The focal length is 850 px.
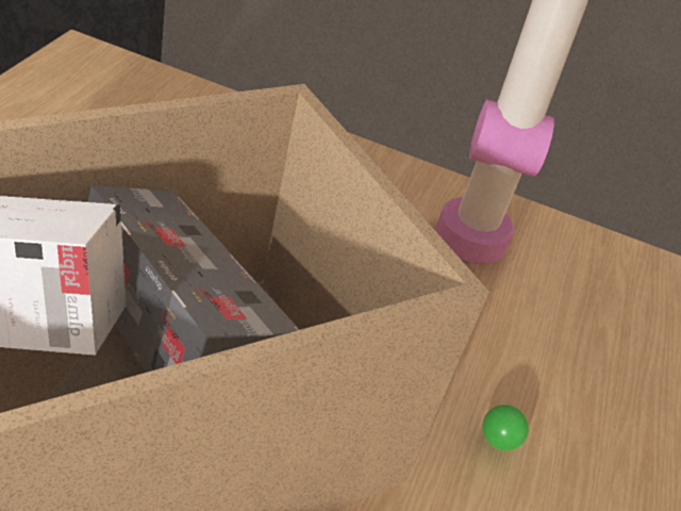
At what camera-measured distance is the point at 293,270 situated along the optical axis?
773 millimetres

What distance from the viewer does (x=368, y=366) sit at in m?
0.543

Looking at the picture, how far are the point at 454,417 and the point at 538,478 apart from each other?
0.286 feet

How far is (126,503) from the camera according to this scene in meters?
0.505

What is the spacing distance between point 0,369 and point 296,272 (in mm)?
265

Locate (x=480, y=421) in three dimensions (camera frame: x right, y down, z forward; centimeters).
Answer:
(12.6, 14.9, 76.5)

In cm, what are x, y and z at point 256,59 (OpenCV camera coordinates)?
(-28.2, -66.3, 285.9)

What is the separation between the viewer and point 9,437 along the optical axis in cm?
41.1

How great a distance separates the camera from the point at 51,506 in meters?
0.468

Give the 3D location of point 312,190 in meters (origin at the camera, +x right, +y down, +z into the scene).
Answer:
(-0.024, -0.055, 0.711)

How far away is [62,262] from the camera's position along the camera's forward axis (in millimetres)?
507

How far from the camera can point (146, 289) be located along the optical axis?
569 millimetres

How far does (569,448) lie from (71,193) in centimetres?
48.0

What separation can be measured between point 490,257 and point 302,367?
1.518ft

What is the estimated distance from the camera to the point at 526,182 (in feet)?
8.586

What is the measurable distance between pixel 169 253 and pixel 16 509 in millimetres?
200

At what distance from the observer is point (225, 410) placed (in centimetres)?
49.2
